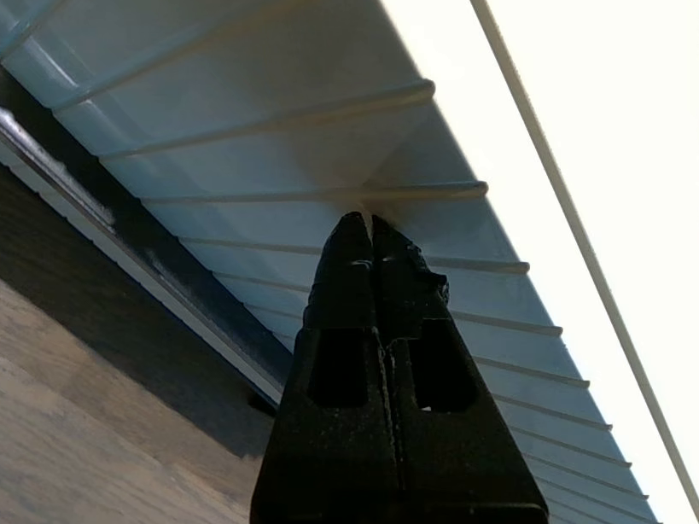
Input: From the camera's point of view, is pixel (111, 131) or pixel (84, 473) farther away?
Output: pixel (84, 473)
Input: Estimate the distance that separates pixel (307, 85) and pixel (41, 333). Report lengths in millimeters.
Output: 408
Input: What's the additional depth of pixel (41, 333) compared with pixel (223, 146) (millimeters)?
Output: 287
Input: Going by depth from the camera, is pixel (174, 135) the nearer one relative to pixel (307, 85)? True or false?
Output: False
